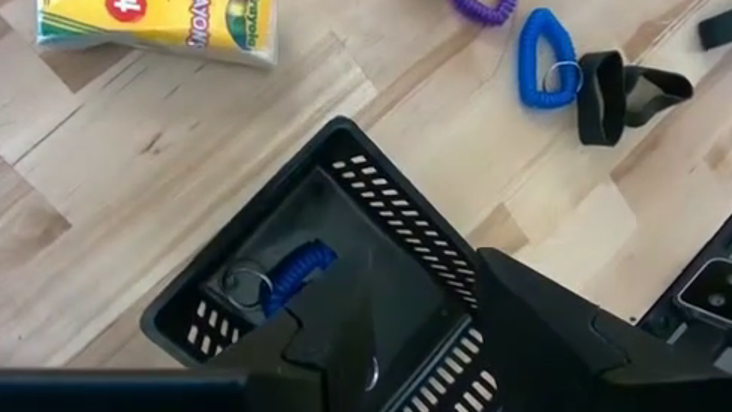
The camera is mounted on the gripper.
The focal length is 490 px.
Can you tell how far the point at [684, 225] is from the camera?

0.328 meters.

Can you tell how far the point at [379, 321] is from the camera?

0.269 meters.

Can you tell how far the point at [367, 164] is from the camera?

0.210 meters.

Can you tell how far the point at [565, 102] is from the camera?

0.280 meters.

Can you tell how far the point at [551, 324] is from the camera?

0.068 meters.

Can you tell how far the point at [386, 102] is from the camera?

0.259 meters.

